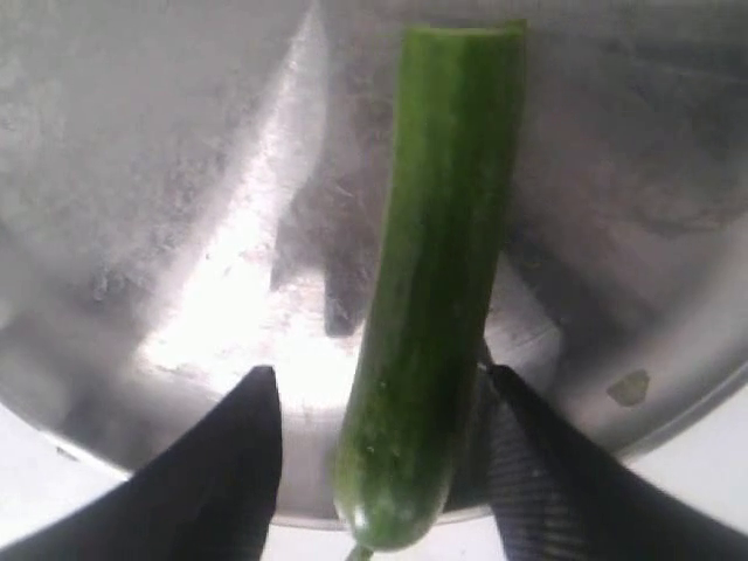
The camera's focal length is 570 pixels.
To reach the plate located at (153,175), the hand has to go left.
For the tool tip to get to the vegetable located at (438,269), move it 1 cm to the right, 3 cm up and 1 cm back.
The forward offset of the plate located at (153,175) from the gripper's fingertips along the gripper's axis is 5 cm.
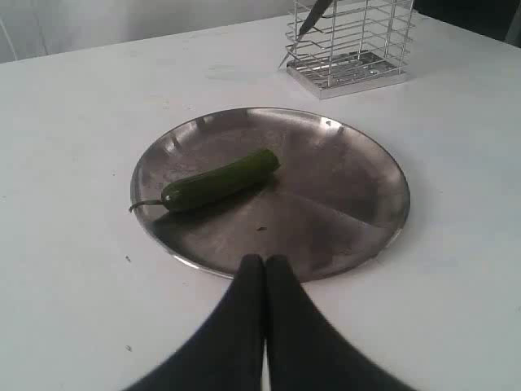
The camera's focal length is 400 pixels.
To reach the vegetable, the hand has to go left.
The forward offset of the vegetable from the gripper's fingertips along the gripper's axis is 24 cm.
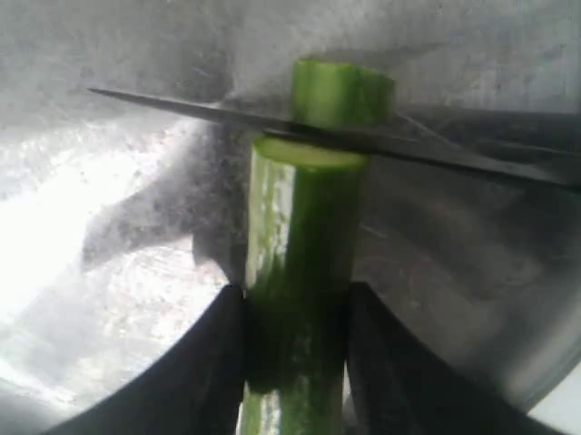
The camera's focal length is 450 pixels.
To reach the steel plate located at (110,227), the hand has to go left.
